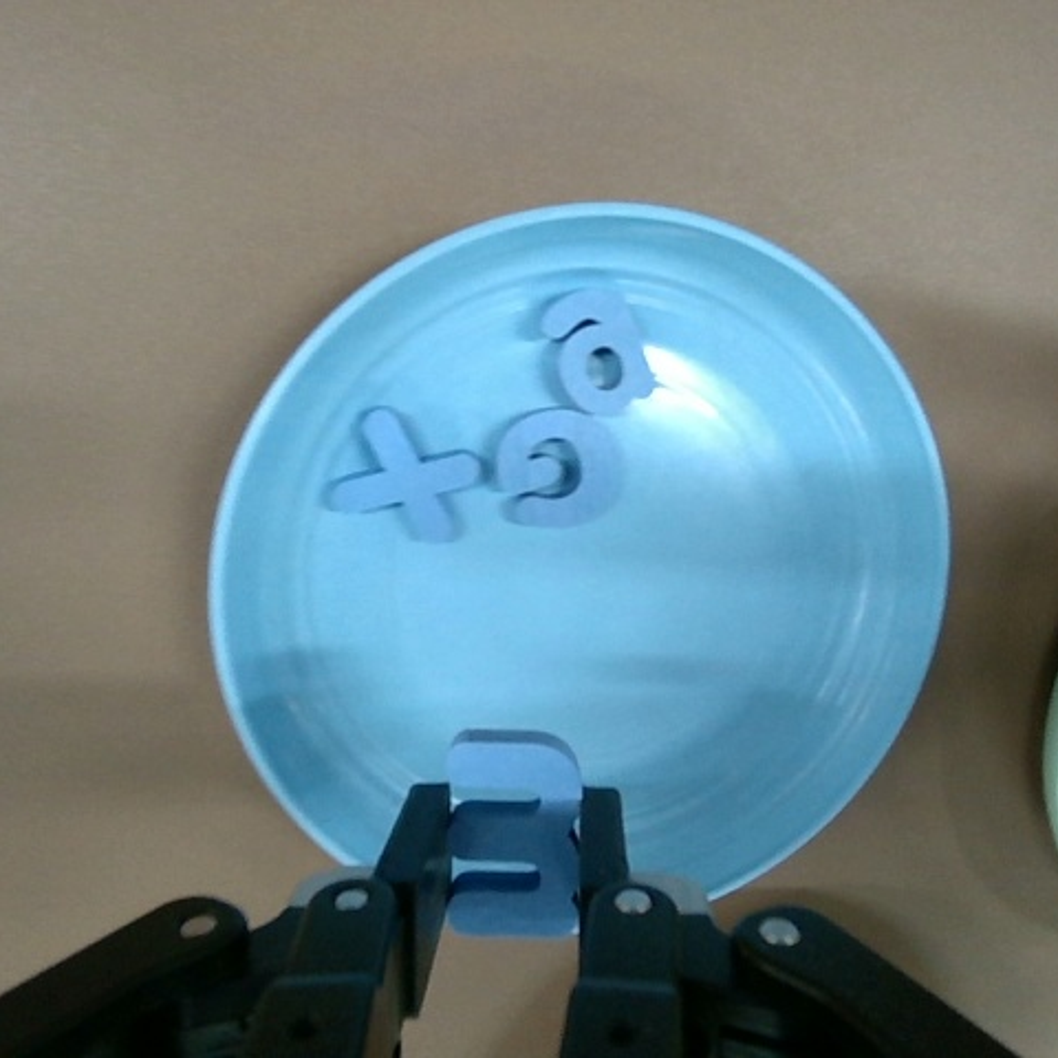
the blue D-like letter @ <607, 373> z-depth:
230 mm
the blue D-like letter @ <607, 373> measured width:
23 mm
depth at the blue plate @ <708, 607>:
252 mm
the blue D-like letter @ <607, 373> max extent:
33 mm
